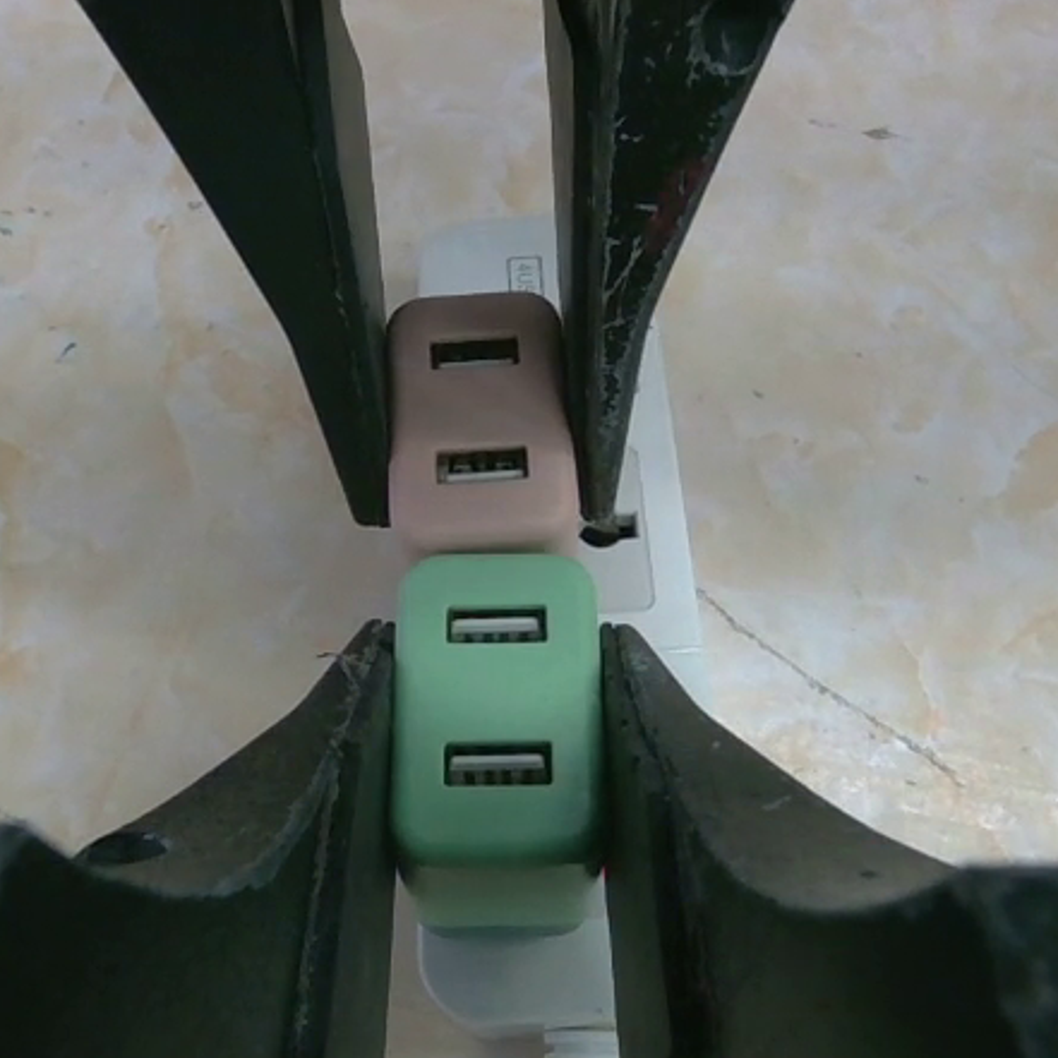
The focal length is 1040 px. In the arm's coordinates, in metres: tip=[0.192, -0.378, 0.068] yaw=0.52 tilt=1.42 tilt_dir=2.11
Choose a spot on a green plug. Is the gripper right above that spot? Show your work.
Green plug: pixel (495, 747)
Spot straight below the gripper: (504, 652)
Gap right in the image ≈ 0.001 m
Gap up in the image ≈ -0.022 m
Image right, in the arm's axes = (cos(yaw), sin(yaw)) = (cos(0.52), sin(0.52)) = (0.868, 0.497)
Image up, in the arm's axes = (-sin(yaw), cos(yaw)) = (-0.497, 0.868)
Move = gap right · image right + gap up · image up = 0.001 · (0.868, 0.497) + (-0.022) · (-0.497, 0.868) = (0.012, -0.019) m
Target = tip + move = (0.192, -0.378) + (0.012, -0.019) = (0.204, -0.397) m
Length of the move = √(0.012² + (-0.019)²) = 0.022 m
Lined up (within 0.02 m)? 0.022 ≥ 0.02, so no
